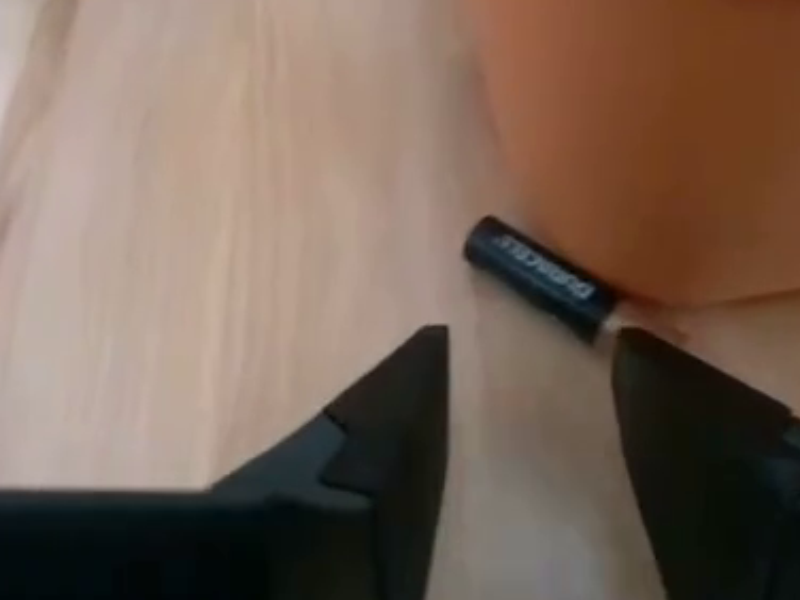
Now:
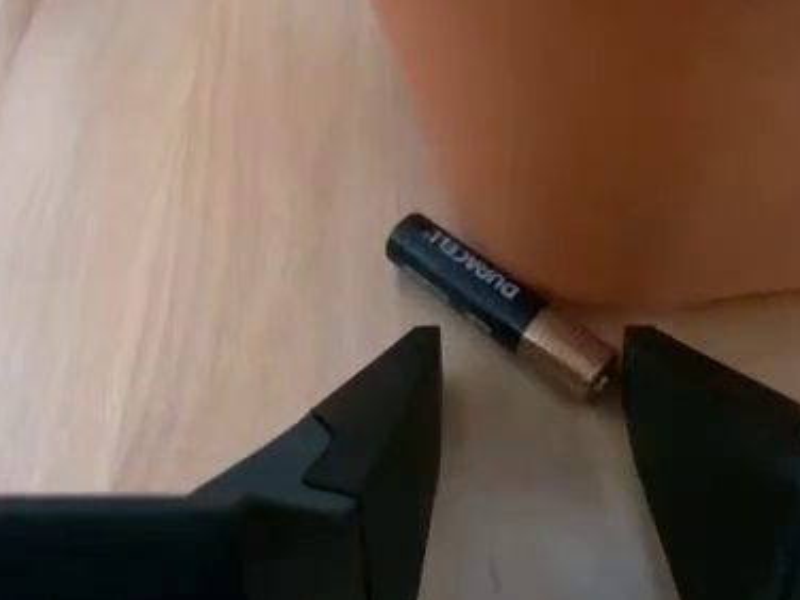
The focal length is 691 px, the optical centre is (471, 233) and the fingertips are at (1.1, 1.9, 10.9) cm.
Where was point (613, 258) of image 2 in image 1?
[683, 253]
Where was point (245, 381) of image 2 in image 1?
[335, 368]
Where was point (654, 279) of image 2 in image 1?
[714, 277]
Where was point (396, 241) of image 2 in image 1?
[473, 244]
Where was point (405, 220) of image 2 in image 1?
[479, 223]
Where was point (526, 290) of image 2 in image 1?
[600, 290]
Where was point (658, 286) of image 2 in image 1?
[717, 283]
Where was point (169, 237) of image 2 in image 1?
[242, 234]
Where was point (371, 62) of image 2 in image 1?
[422, 65]
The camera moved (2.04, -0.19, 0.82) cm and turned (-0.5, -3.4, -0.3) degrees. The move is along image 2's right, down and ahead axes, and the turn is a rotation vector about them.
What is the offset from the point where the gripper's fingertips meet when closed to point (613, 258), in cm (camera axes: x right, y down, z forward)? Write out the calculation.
Same point in image 1: (683, 253)
Lens distortion: small
Without the rotation = (683, 253) rotated by (0.5, 3.4, 0.3) degrees = (729, 249)
Disparity in x = 729 - 613 = 116 px
Pixels from centre = 729 - 471 = 258 px
Depth = (focal length * move right - pixels from centre * move ahead) / disparity = (691 * 2.04 - 258 * 0.82) / 116 = (1409.64 - 211.56) / 116 = 1198.08 / 116 = 10.3 cm
Right of the camera = (x - centre x) * depth / focal length = (613 - 471) * 10.3 / 691 = 2.1 cm
Down from the camera = (y - centre y) * depth / focal length = (258 - 233) * 10.3 / 691 = 0.4 cm
From the fingertips = (right, down, depth) - fingertips = (2.1, 0.4, 10.3) - (1.1, 1.9, 10.9) = (1.0, -1.5, -0.6) cm
Would the fingertips close on that exact spot? maybe
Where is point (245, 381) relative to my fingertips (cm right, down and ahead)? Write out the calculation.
Same point in image 1: (335, 368)
Lens distortion: small
Without the rotation = (335, 368) rotated by (0.5, 3.4, 0.3) degrees = (377, 360)
Disparity in x = 377 - 245 = 132 px
Pixels from centre = 377 - 471 = -94 px
Depth = (focal length * move right - pixels from centre * move ahead) / disparity = (691 * 2.04 - (-94) * 0.82) / 132 = (1409.64 - (-77.08)) / 132 = 1486.72 / 132 = 11.3 cm
Right of the camera = (x - centre x) * depth / focal length = (245 - 471) * 11.3 / 691 = -3.7 cm
Down from the camera = (y - centre y) * depth / focal length = (381 - 233) * 11.3 / 691 = 2.4 cm
From the fingertips = (right, down, depth) - fingertips = (-3.7, 2.4, 11.3) - (1.1, 1.9, 10.9) = (-4.8, 0.5, 0.4) cm
Would the fingertips close on that exact spot? maybe
